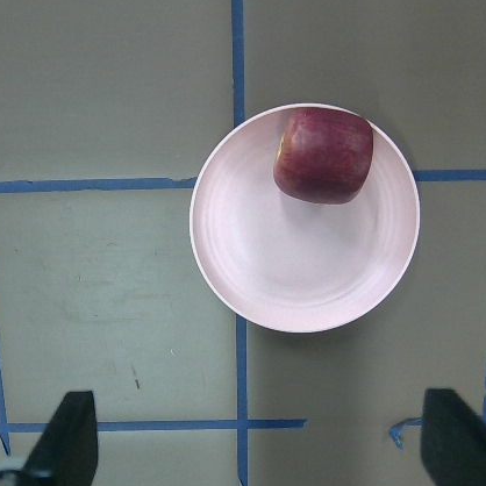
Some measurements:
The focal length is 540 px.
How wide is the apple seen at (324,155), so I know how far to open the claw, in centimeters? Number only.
7.0

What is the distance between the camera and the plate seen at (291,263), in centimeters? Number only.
49.7

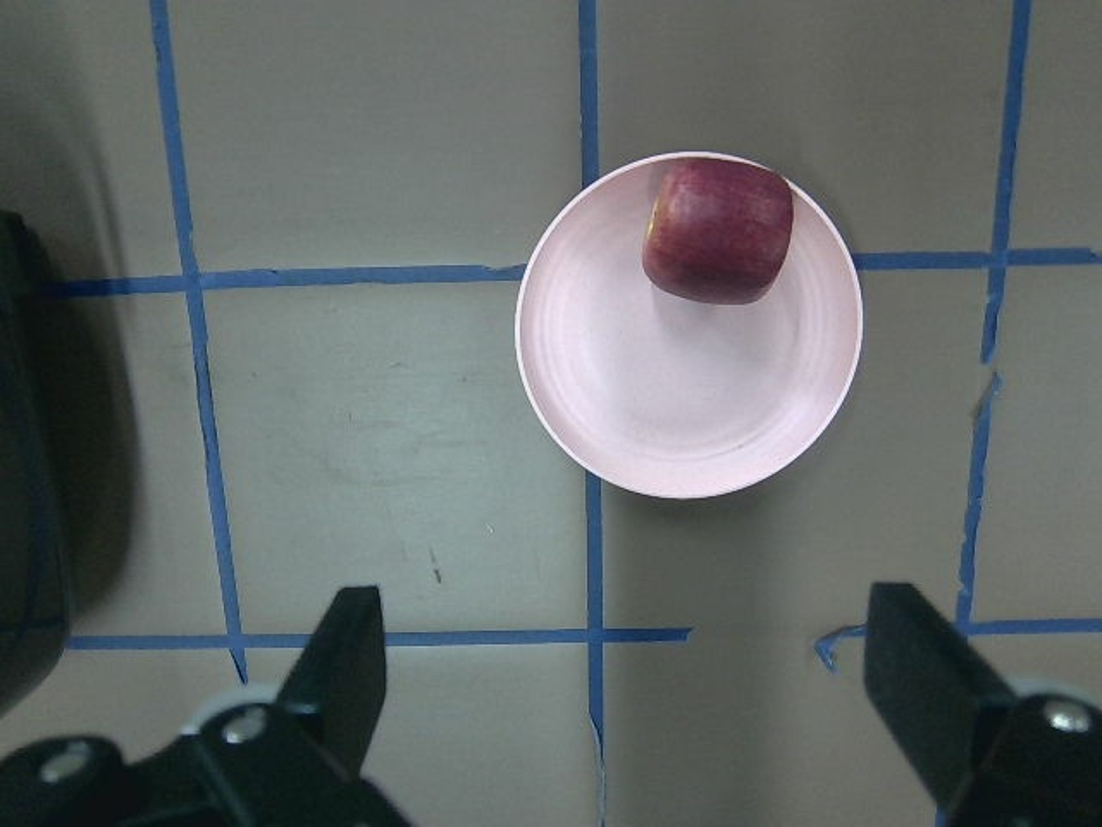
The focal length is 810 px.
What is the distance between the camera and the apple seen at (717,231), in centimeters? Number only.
39.4

